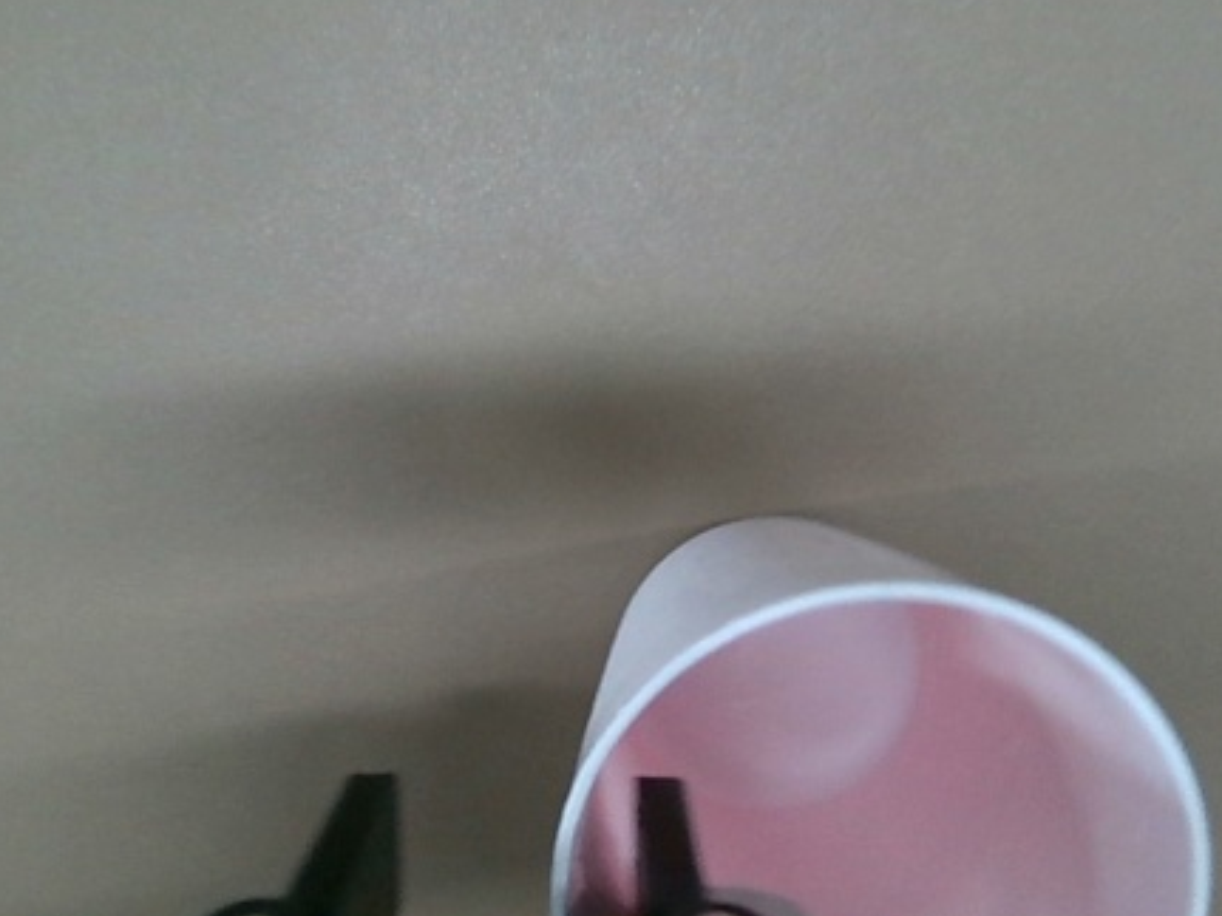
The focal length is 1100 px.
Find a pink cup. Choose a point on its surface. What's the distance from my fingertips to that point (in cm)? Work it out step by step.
Where the fingertips would meet: at (512, 842), depth: about 16.4 cm
Pink cup: at (903, 752), depth: about 20.0 cm
Forward = object depth - fingertip depth = 20.0 - 16.4 = 3.6 cm
Right of the fingertips: about 6.9 cm
Down from the fingertips: about -0.3 cm
Straight-line distance = sqrt(forward^2 + right^2 + down^2) = sqrt(3.6^2 + 6.9^2 + (-0.3)^2) = 7.8 cm
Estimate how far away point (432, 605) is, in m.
0.205
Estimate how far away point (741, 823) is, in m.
0.205
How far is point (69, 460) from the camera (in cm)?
20.1
